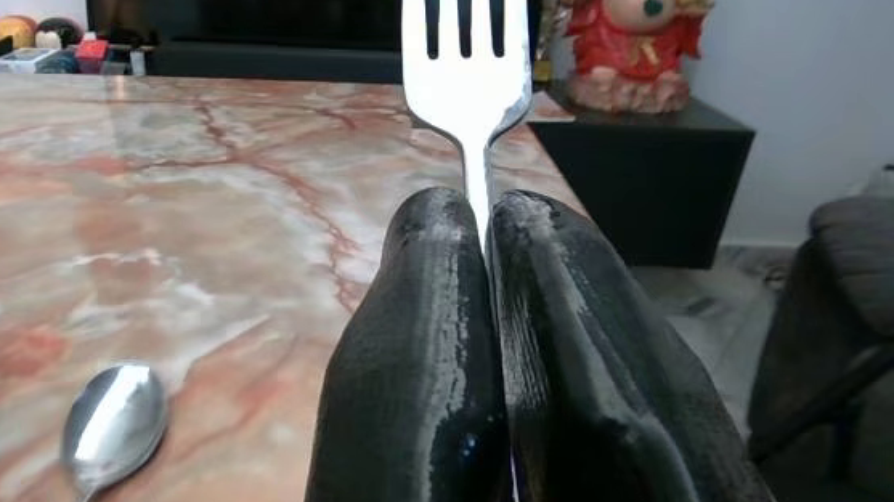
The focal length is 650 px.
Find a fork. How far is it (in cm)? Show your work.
Pixel: (474, 97)
Opposite edges: (404, 64), (529, 58)
Apparent size = sqrt((529 - 404)^2 + (64 - 58)^2) = 125 px
Actual size ≈ 2.2 cm
Distance = focal length * actual size / apparent size = 650 * 2.2 / 125 = 11.4 cm
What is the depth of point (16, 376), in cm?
29.9
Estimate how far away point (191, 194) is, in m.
0.50
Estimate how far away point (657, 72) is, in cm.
135.7
